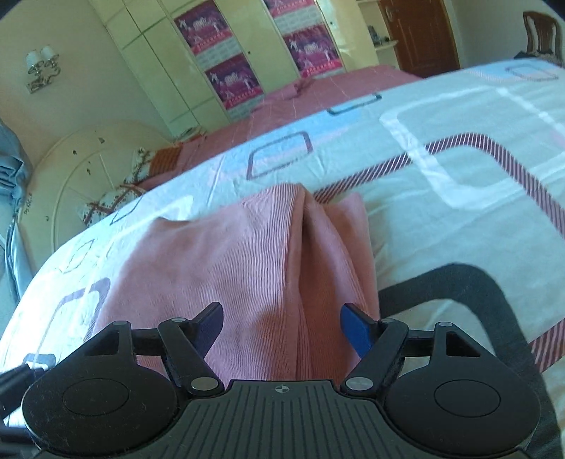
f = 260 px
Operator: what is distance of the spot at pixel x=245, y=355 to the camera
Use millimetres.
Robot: In camera coordinates, the spot at pixel x=245, y=355 has a depth of 132 millimetres.
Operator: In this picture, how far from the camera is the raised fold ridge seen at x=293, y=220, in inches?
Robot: From the viewpoint of this photo, the raised fold ridge seen at x=293, y=220 is 7.1 inches away.
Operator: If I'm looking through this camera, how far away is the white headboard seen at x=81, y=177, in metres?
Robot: The camera is separated from the white headboard seen at x=81, y=177 by 1.184 metres.
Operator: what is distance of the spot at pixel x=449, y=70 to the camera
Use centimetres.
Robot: From the viewpoint of this photo, the spot at pixel x=449, y=70 is 209.6 centimetres away.
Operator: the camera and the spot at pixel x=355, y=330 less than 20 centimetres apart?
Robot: Yes
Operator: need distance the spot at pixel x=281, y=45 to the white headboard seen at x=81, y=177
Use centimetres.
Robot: Measured point to point, the spot at pixel x=281, y=45 and the white headboard seen at x=81, y=177 are 183.7 centimetres apart.
